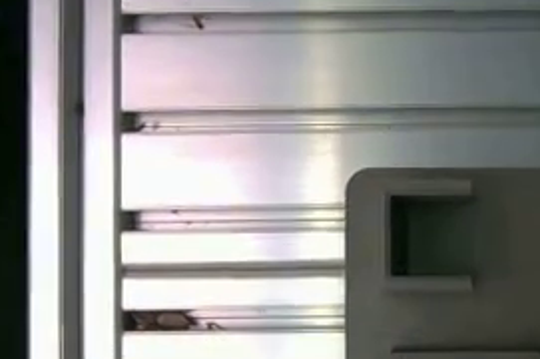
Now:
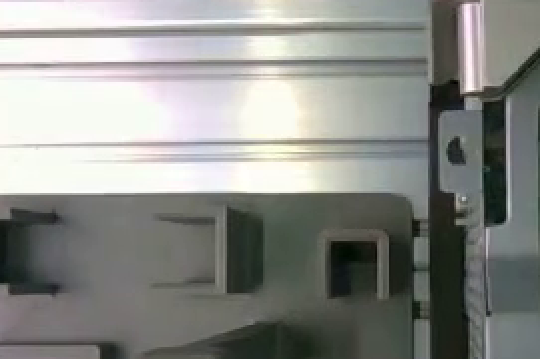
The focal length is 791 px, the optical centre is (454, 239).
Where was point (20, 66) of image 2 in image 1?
[413, 14]
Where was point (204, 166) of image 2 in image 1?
out of view
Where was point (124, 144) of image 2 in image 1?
out of view
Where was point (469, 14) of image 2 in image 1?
out of view
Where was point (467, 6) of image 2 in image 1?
out of view
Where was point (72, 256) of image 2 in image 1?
[489, 242]
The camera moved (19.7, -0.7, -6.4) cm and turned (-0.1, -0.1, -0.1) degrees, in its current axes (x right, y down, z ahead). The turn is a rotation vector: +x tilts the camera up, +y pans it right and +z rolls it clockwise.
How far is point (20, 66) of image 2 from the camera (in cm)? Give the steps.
Match in image 1: (413, 14)
Lens distortion: small
With the camera's turn undone = (413, 14) rotated by (0.1, 0.1, 0.1) degrees = (415, 12)
Shift in x = 415 - 20 = 395 px
Pixels from centre = 415 - 454 = -39 px
Depth = (focal length * move right - pixels from centre * move ahead) / shift = (791 * 19.7 - (-39) * (-6.4)) / 395 = (15582.7 - 249.6) / 395 = 15333.1 / 395 = 38.8 cm
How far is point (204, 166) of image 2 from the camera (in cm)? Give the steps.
Match in image 1: out of view, so can't triangulate
Estimated depth: about 38.3 cm
